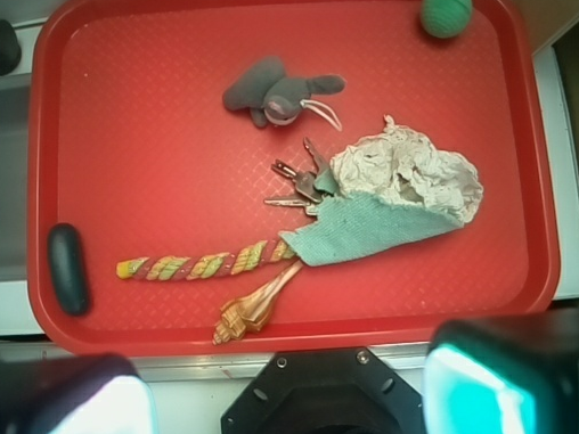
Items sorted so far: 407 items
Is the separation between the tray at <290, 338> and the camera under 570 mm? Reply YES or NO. YES
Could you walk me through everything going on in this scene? A red tray holds a small grey plush toy, a bunch of keys, some crumpled pale paper and a piece of teal fabric-like material. There is also a twisted red and yellow stick, a brownish shell-like object, a dark rounded oblong object and a green ball near the top edge. Parts of a dark gripper show along the bottom of the view.
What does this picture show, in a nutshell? It shows a red tray with an assortment of small objects on it, seen from above with a dark gripper at the bottom edge.
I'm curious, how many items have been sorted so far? So far, 407 items have been sorted.
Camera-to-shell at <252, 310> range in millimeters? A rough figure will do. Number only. 275
